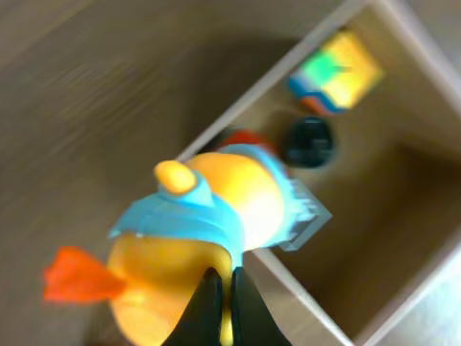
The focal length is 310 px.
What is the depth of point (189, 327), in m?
0.06
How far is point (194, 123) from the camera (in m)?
0.30
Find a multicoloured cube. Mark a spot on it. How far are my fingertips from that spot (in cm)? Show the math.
Where the fingertips would meet: pixel (226, 284), depth ≈ 9.5 cm
Multicoloured cube: pixel (331, 81), depth ≈ 26.1 cm
Forward = object depth - fingertip depth = 26.1 - 9.5 = 16.6 cm
Right of the fingertips ≈ 8.6 cm
Down from the fingertips ≈ -11.1 cm
Distance = √(forward² + right² + down²) = √(16.6² + 8.6² + (-11.1)²) = 21.7 cm
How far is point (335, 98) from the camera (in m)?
0.27
